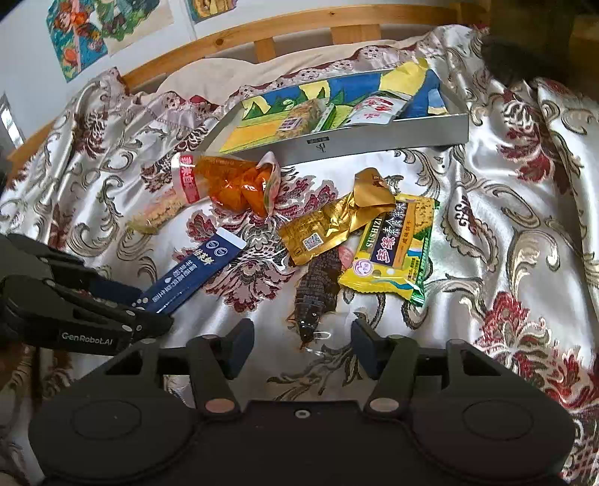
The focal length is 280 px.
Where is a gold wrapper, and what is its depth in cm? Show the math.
Location: (325, 228)
Edges: (286, 248), (386, 184)
Apparent size = sqrt((386 - 286)^2 + (248 - 184)^2) = 119 px
Actual size: about 9.7 cm
Depth = focal length * actual size / apparent size = 280 * 9.7 / 119 = 22.8 cm
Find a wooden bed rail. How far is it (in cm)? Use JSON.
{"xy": [350, 24], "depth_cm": 47.8}
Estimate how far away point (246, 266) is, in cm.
23.1
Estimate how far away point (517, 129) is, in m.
0.219
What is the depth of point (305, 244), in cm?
22.4
